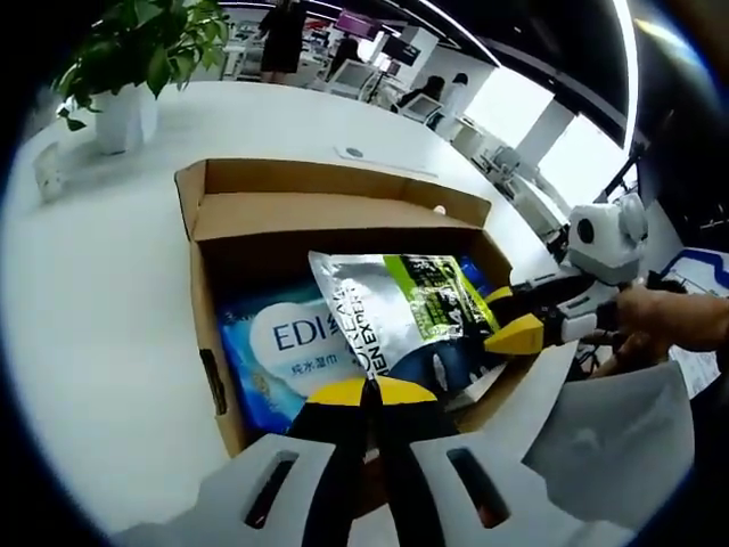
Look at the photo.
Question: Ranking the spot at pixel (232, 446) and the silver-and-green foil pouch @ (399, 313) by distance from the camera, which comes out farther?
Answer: The silver-and-green foil pouch @ (399, 313).

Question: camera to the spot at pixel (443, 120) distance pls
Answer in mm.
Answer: ~3408 mm.

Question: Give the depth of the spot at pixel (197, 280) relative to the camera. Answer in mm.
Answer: ~95 mm.

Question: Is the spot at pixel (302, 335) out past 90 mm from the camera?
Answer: Yes.

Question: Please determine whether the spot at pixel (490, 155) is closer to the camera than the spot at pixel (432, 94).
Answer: No.

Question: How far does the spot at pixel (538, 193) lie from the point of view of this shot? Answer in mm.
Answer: ~2021 mm.

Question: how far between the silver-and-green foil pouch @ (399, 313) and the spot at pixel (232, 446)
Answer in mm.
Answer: ~123 mm.

